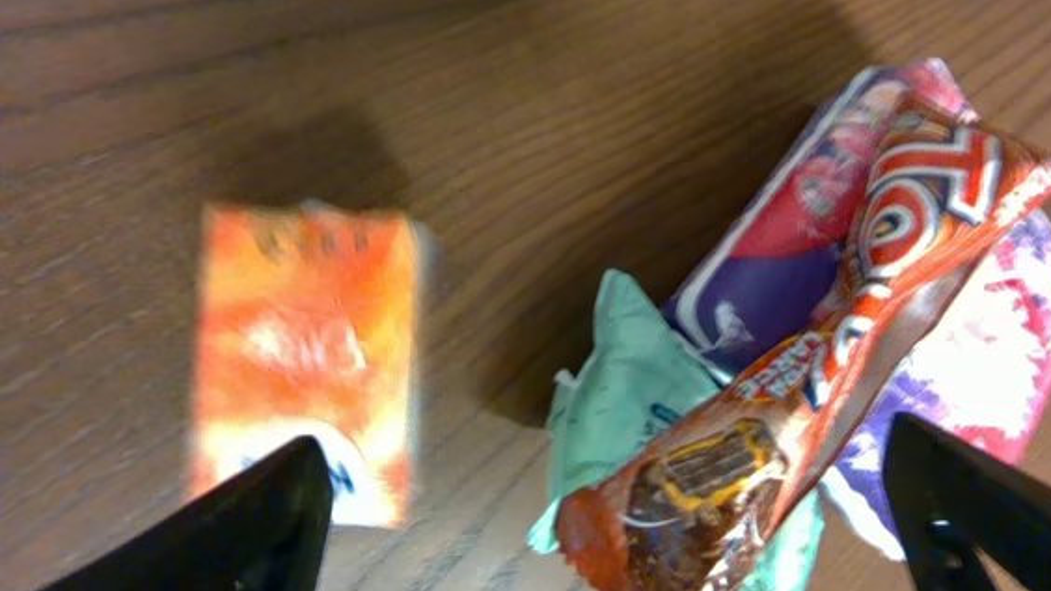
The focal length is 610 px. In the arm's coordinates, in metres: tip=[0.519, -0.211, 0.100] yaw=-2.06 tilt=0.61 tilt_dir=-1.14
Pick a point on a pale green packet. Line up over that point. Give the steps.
Pale green packet: at (643, 381)
Going straight down, the gripper lands at: (464, 378)
Gap right in the image ≈ 0.046 m
Gap up in the image ≈ 0.002 m
Image right, in the arm's axes = (cos(yaw), sin(yaw)) = (cos(-2.06), sin(-2.06)) = (-0.470, -0.883)
Image up, in the arm's axes = (-sin(yaw), cos(yaw)) = (0.883, -0.470)
Move = gap right × image right + gap up × image up = 0.046 × (-0.470, -0.883) + 0.002 × (0.883, -0.470) = (-0.020, -0.042) m
Target = tip + move = (0.519, -0.211) + (-0.020, -0.042) = (0.499, -0.253) m
Distance to move = √((-0.020)² + (-0.042)²) = 0.047 m
Lined up before the move (within 0.02 m)? 0.047 ≥ 0.02, so no
